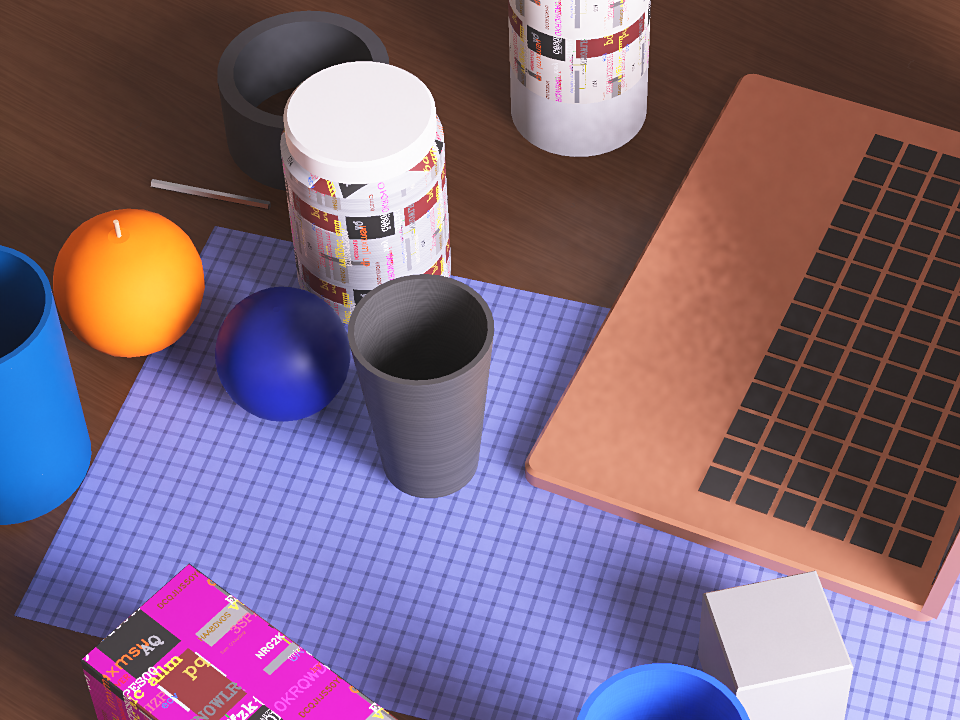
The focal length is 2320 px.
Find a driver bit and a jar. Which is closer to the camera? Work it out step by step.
Driver bit: at (211, 194), depth ≈ 125.7 cm
Jar: at (364, 181), depth ≈ 111.3 cm
Comparison: 111.3 < 125.7
Closer to the camera: jar
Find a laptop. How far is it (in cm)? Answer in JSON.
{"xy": [788, 355], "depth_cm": 116.0}
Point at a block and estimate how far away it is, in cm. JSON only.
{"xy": [777, 648], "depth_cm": 100.4}
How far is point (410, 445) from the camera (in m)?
1.09
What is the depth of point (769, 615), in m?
1.01
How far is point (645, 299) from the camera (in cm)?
118.8
